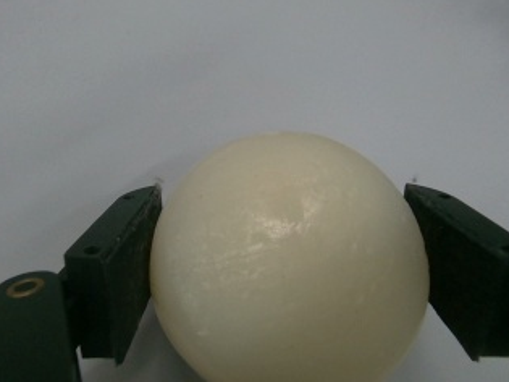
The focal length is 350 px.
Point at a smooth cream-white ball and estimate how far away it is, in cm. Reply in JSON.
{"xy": [290, 267], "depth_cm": 6.9}
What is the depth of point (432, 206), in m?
0.084
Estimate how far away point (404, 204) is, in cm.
8.3
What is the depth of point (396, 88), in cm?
15.1
